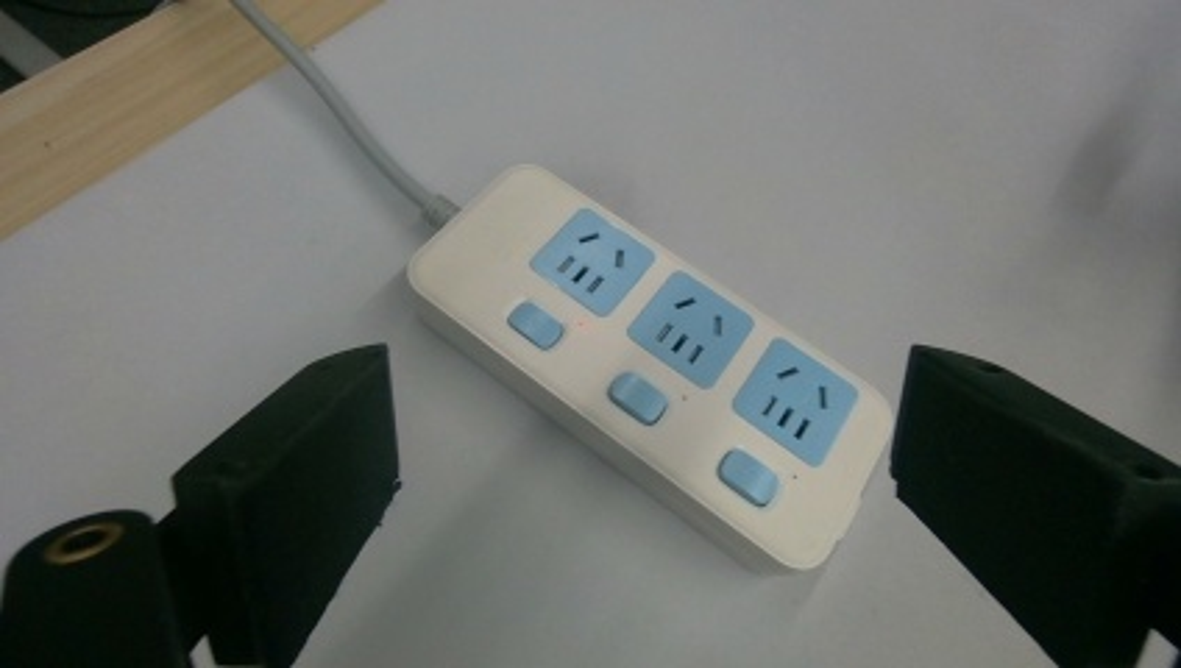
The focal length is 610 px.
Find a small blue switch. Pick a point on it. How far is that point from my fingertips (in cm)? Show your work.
Where the fingertips would meet: pixel (642, 374), depth ≈ 11.4 cm
Small blue switch: pixel (745, 474), depth ≈ 18.5 cm
Ahead = object depth − fingertip depth = 18.5 − 11.4 = 7.1 cm
Right of the fingertips ≈ 3.8 cm
Down from the fingertips ≈ 3.6 cm
Distance = √(ahead² + right² + down²) = √(7.1² + 3.8² + 3.6²) = 8.8 cm
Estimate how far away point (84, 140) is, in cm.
27.4
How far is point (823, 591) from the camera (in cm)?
20.4
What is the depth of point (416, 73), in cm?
28.2
